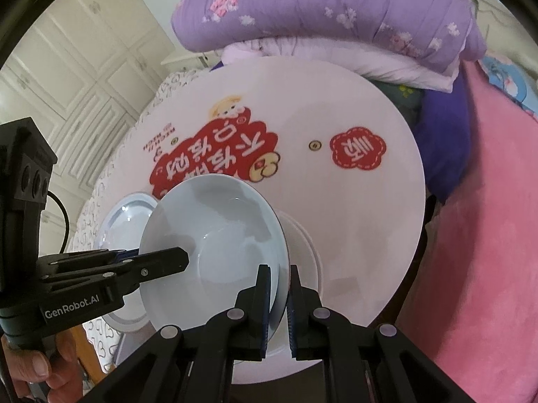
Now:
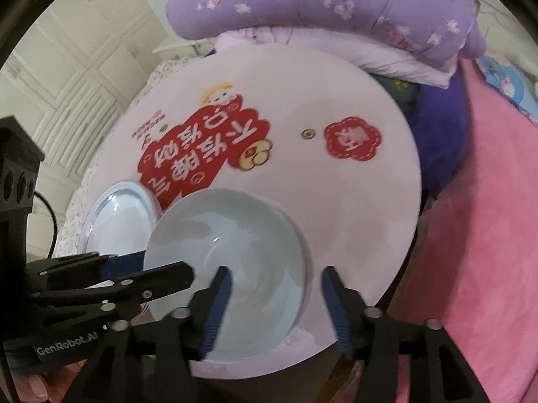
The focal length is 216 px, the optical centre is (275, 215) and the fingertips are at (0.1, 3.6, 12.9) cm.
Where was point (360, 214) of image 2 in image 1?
[365, 223]
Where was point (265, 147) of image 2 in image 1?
[274, 159]
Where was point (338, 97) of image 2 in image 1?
[343, 107]
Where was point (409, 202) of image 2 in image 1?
[414, 209]
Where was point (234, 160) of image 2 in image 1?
[244, 172]
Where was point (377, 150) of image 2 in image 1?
[382, 159]
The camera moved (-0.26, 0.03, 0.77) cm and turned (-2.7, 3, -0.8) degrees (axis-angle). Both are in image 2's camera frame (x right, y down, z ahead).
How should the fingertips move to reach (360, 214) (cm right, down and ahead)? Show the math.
Match in image 1: (365, 223)
Lens distortion: small
With the camera's turn undone = (365, 223) rotated by (2.7, -3, 0.8) degrees = (352, 214)
Shift in x = 352 - 360 = -8 px, too small to triangulate
Estimated depth ≈ 20.3 cm
Right of the camera ≈ 8.5 cm
Down from the camera ≈ -0.1 cm
Offset = (right, down, depth) - fingertips = (8.5, -0.1, 20.3) - (0.1, 3.6, 12.9) = (8.4, -3.7, 7.4) cm
Between the fingers? no
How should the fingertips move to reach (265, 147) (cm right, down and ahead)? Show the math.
Match in image 1: (274, 159)
Lens distortion: small
With the camera's turn undone = (274, 159) rotated by (2.7, -3, 0.8) degrees = (263, 148)
Shift in x = 263 - 265 = -2 px, too small to triangulate
Estimated depth ≈ 25.4 cm
Right of the camera ≈ -1.1 cm
Down from the camera ≈ -8.3 cm
Offset = (right, down, depth) - fingertips = (-1.1, -8.3, 25.4) - (0.1, 3.6, 12.9) = (-1.2, -11.9, 12.5) cm
Between the fingers? no
